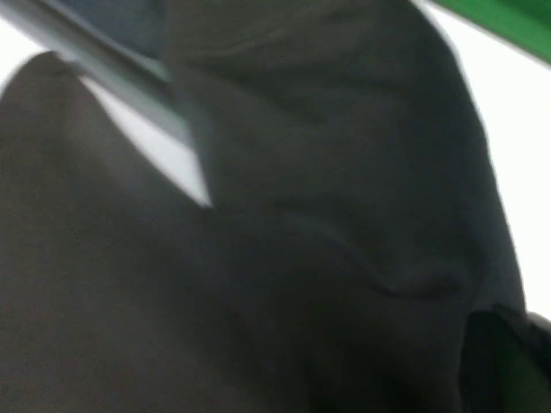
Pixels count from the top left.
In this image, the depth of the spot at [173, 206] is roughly 234 millimeters.
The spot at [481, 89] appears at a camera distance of 215 millimeters.
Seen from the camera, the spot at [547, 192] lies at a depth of 196 millimeters.
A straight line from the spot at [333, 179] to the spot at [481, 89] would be 73 millimeters long.
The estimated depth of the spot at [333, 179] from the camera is 218 millimeters.
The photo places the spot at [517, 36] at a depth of 212 millimeters.
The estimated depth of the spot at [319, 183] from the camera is 219 millimeters.
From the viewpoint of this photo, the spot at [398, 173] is 212 millimeters away.
